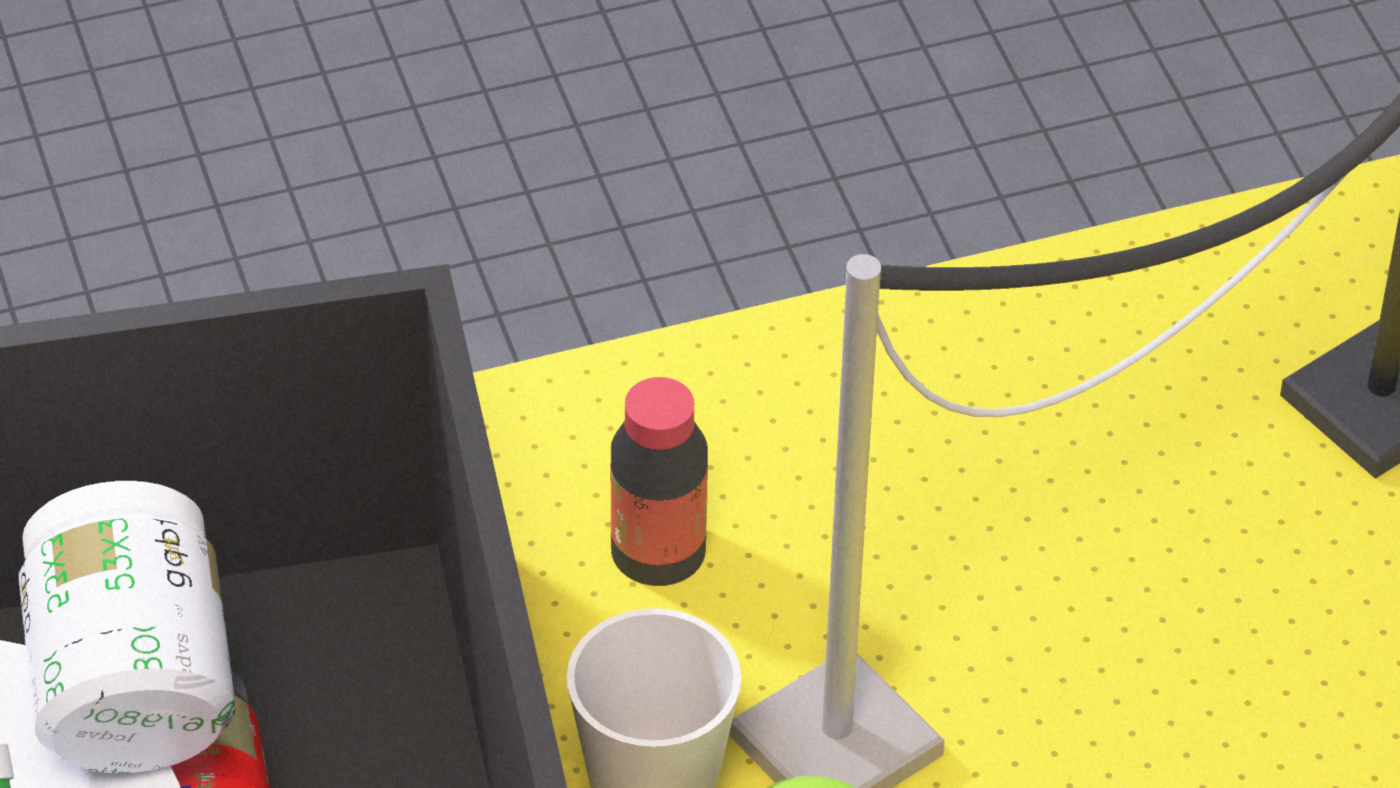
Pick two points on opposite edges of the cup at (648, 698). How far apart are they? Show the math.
Actual span ~ 6.9 cm
Edge pixels: (570, 698), (737, 698)
Span in the image = 737 - 570 = 167 px
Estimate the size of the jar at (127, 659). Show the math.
Actual span ~ 11.5 cm
Edge pixels: (108, 482), (140, 771)
Span in the image = sqrt((140 - 108)**2 + (771 - 482)**2) = 291 px
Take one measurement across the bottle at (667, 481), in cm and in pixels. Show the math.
Actual span ~ 4.2 cm
Edge pixels: (610, 481), (707, 481)
Span in the image = 707 - 610 = 97 px
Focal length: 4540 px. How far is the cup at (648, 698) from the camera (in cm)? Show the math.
Distance from the camera = focal length * actual span / span in the image = 4540 * 6.9 / 167 = 187.6 cm
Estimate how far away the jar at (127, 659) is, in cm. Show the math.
Distance from the camera = focal length * actual span / span in the image = 4540 * 11.5 / 291 = 179.4 cm
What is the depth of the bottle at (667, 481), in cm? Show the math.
Distance from the camera = focal length * actual span / span in the image = 4540 * 4.2 / 97 = 196.6 cm
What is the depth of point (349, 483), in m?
1.966
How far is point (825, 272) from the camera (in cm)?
322.9
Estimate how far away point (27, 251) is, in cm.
323.3
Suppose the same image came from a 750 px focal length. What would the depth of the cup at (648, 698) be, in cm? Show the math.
Distance from the camera = focal length * actual span / span in the image = 750 * 6.9 / 167 = 31.0 cm
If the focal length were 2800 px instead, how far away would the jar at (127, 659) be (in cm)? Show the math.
Distance from the camera = focal length * actual span / span in the image = 2800 * 11.5 / 291 = 110.7 cm
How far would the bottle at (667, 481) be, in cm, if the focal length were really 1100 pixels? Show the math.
Distance from the camera = focal length * actual span / span in the image = 1100 * 4.2 / 97 = 47.6 cm
